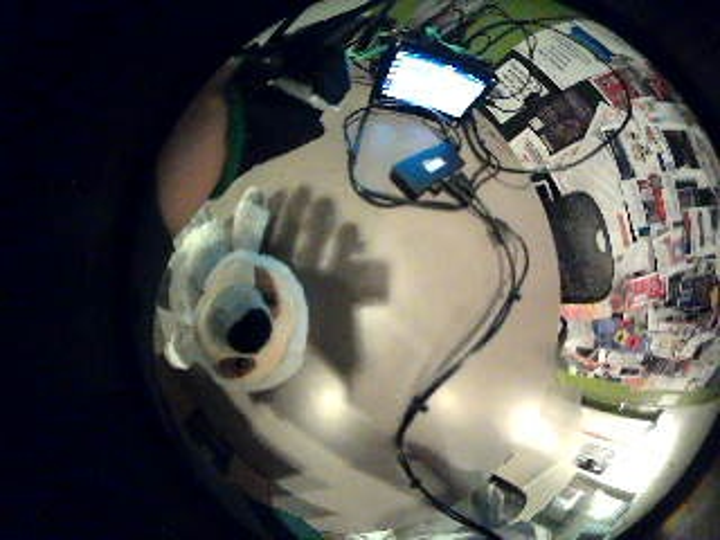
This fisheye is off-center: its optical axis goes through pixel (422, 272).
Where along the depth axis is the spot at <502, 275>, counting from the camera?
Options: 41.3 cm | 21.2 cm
21.2 cm

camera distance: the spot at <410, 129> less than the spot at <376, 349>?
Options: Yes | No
No

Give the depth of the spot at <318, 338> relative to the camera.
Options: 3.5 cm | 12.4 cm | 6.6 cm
12.4 cm

